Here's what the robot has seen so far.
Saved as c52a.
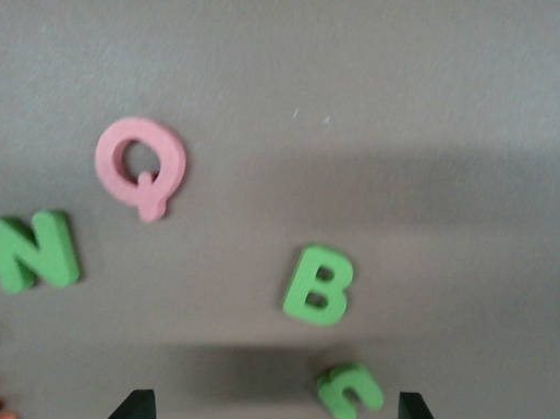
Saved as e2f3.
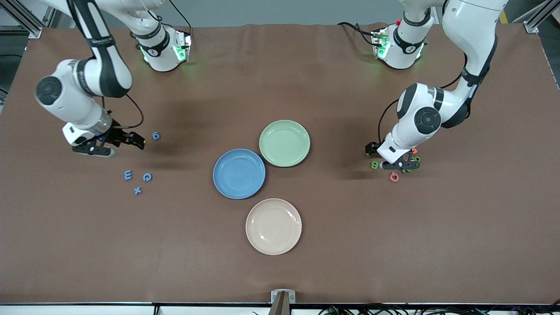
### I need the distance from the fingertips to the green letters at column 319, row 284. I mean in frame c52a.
0.055 m.

